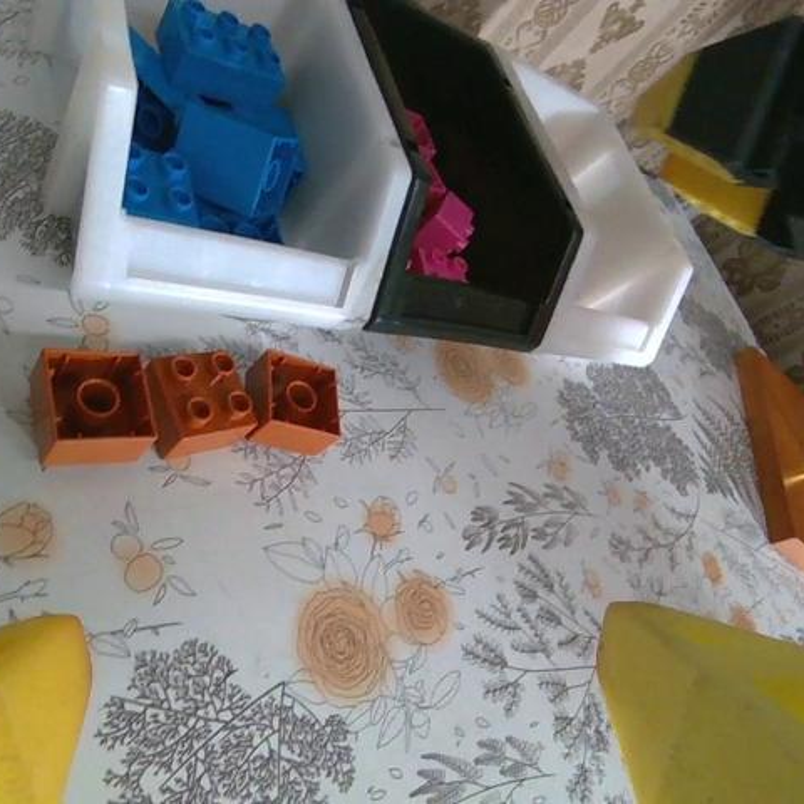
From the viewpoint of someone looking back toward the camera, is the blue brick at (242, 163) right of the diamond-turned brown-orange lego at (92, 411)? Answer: no
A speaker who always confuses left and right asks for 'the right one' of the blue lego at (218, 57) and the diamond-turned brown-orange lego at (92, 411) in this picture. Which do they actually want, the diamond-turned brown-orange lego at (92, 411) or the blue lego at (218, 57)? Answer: the diamond-turned brown-orange lego
